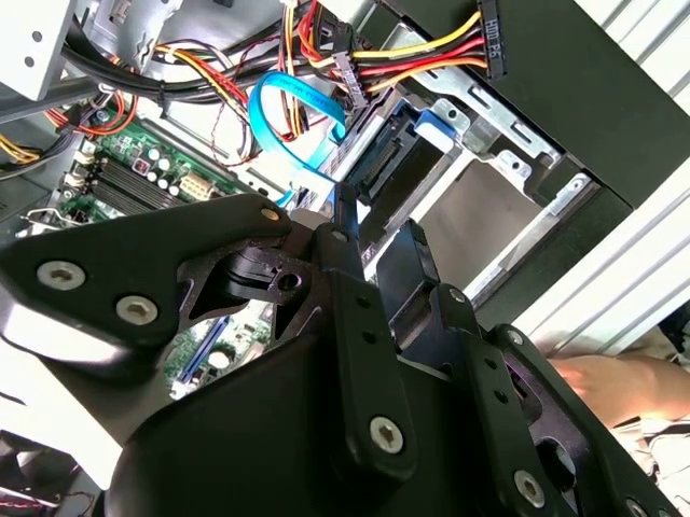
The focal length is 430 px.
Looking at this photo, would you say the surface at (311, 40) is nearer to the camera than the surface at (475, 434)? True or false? false
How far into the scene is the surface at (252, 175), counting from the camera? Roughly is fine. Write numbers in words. thirty-three centimetres
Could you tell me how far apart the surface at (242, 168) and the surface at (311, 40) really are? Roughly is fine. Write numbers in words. eighteen centimetres
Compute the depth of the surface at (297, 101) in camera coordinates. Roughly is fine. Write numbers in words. twenty-five centimetres
